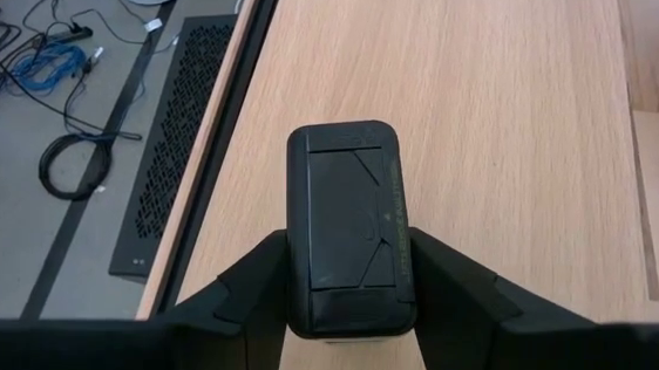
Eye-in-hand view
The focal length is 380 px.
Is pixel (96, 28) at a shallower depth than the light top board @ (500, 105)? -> no
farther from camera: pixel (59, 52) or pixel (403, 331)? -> pixel (59, 52)
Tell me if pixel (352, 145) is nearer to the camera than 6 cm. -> no
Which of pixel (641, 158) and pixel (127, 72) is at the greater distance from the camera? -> pixel (127, 72)
